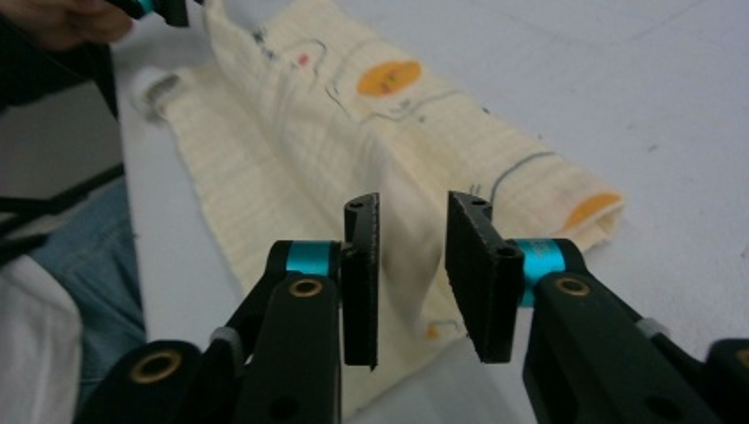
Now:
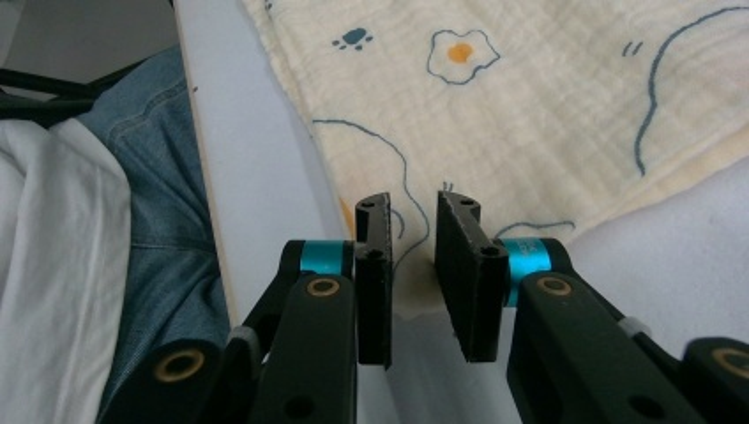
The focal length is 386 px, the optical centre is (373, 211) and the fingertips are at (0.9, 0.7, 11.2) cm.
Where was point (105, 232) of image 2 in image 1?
[52, 373]
